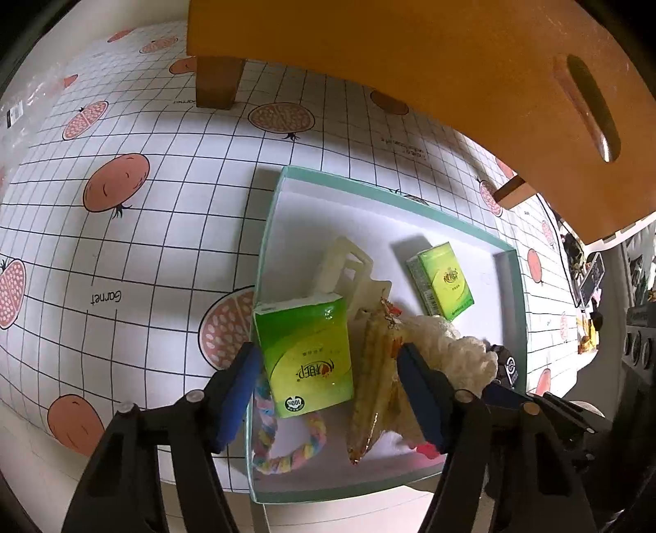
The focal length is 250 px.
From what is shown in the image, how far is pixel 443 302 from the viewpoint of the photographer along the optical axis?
20.2 centimetres

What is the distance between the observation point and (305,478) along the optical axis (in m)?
0.15

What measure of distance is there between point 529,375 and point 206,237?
16.86 inches

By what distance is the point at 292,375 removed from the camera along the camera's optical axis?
0.432ft

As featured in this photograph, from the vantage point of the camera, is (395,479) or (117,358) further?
(395,479)

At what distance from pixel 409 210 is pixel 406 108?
24.5 cm

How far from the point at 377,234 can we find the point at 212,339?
16.5cm

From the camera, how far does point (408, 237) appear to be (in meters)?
0.24

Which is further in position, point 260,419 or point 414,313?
point 414,313

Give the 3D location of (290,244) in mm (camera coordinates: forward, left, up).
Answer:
(195, 28, 30)

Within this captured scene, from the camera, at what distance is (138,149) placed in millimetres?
171

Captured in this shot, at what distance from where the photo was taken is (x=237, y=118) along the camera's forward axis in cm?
21.3

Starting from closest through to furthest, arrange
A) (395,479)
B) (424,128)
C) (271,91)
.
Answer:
(395,479) < (271,91) < (424,128)

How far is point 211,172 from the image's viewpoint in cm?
19.0

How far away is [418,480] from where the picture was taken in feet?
0.50

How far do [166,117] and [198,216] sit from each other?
0.471 feet

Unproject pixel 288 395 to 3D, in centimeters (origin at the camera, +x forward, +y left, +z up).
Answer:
(13.3, 2.1, -6.4)

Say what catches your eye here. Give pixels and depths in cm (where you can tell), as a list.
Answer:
- braided ring [287,451]
- yellow snack packet [373,389]: 14.5 cm
- green tissue pack [305,356]: 13.1 cm
- checked fruit-print cloth [123,246]: 15.1 cm
- teal-rimmed white tray [389,197]: 21.4 cm
